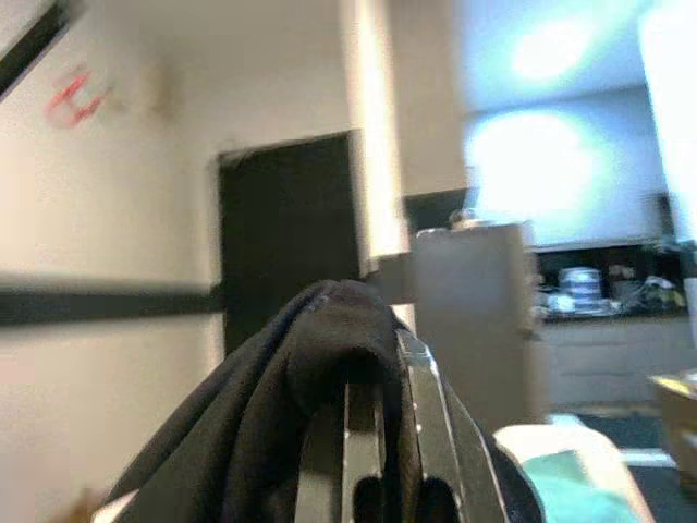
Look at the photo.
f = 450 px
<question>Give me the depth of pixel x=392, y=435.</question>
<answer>approximately 7.8 cm</answer>
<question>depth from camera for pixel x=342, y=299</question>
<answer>approximately 11.1 cm</answer>
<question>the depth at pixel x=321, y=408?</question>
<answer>approximately 8.2 cm</answer>
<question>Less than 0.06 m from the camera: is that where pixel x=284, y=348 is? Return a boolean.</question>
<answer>false</answer>
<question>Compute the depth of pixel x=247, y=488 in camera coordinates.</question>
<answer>approximately 7.6 cm</answer>
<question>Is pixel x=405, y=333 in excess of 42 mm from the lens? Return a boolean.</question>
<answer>true</answer>
